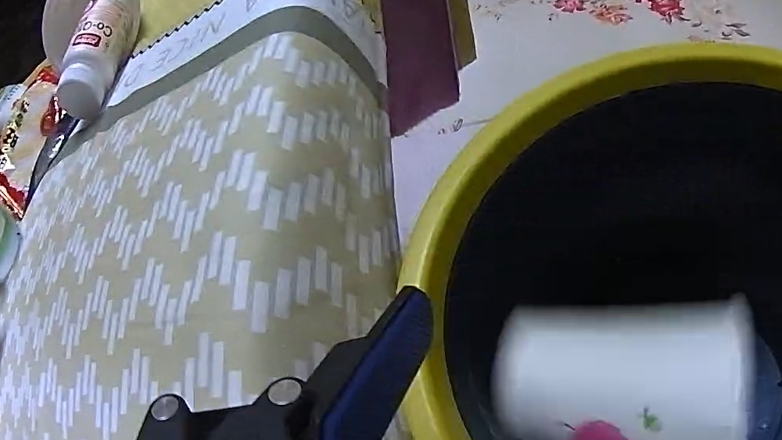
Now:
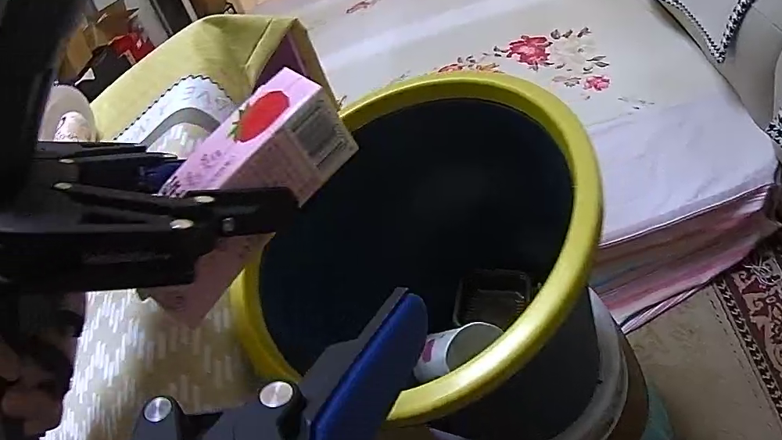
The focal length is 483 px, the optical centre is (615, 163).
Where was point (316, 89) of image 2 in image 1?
moved
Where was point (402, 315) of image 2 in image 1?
on the gripper
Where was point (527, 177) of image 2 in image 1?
out of view
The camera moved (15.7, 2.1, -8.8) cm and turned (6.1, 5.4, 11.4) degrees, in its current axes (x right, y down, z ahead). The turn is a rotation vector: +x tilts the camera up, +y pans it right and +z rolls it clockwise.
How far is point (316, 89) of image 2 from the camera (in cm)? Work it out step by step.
Same point in image 1: it moved, so can't triangulate
Depth by eye ≈ 17.1 cm
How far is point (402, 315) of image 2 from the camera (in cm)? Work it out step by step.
Same point in image 1: it moves with the camera, so can't triangulate
Depth by eye ≈ 9.8 cm
